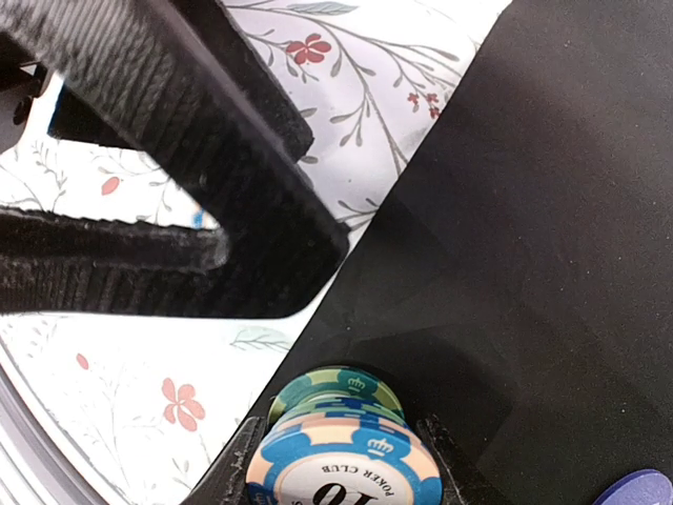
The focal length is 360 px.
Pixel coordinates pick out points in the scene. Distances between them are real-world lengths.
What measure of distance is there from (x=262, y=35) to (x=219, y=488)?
14.4 centimetres

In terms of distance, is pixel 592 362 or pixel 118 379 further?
pixel 118 379

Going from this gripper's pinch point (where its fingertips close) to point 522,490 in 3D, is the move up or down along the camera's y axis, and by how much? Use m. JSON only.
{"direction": "down", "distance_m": 0.024}

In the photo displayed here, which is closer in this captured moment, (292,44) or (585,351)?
(585,351)

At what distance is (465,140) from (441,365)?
6.7 centimetres

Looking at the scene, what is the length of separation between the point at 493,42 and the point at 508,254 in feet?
0.25

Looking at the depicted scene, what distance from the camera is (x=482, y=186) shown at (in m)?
0.10

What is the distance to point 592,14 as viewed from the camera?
0.332ft

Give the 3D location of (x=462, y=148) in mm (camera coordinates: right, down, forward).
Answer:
(37, -31, 101)

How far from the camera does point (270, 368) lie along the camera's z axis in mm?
103

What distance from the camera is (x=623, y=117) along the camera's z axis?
0.312ft

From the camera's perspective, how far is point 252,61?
78mm

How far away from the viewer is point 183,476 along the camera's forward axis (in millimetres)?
102

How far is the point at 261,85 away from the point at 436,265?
0.07 meters

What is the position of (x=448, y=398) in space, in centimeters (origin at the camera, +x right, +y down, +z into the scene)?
(3.1, 4.2, 9.3)

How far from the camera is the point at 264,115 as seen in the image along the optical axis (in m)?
0.09

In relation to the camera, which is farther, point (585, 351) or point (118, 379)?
point (118, 379)

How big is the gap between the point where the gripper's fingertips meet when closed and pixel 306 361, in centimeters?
2.4

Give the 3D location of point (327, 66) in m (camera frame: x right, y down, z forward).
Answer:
(-0.004, -0.063, 0.113)

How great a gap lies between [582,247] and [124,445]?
0.17 metres

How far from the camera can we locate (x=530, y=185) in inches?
3.83

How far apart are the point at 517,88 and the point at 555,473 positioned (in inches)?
4.98

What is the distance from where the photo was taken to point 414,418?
0.305ft

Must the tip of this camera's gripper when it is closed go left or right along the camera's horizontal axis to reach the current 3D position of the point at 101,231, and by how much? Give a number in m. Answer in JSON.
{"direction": "left", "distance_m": 0.032}

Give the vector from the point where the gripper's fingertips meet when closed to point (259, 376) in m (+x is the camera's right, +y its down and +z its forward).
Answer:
(-0.025, -0.014, 0.010)
